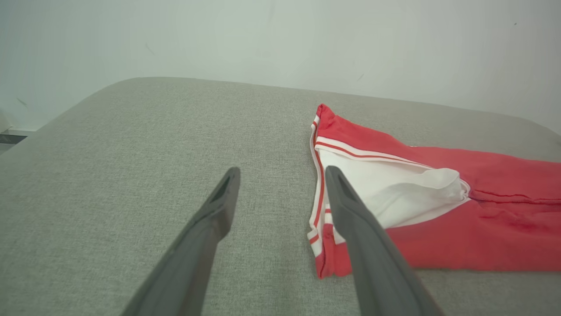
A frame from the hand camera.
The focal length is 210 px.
Is the gap between the camera and the point at (326, 66) smaller than 30 cm? no
The point at (471, 193) further away than the point at (243, 84)? no
For the point at (441, 177) and the point at (225, 166), whose distance to the camera is larger? Out of the point at (441, 177) and the point at (225, 166), the one further from the camera is the point at (225, 166).
Estimate the camera's range to the point at (501, 150). No need to be exact. Seen from the camera, the point at (501, 150) lies at a depth of 32 cm.
how far away is the point at (225, 166) from the point at (243, 84)
No need to be exact. Straight-line distance, the point at (243, 84) to the point at (225, 166): 25 cm.
Can you tell how far the point at (182, 32) is from the camera? No need to be exact. The distance from the camera to the point at (182, 32) comes out to 52 cm.
How far are the point at (441, 177) and the point at (182, 32) from each other? No need to be exact. A straight line from the point at (441, 177) to the point at (182, 32) would be 61 cm long.
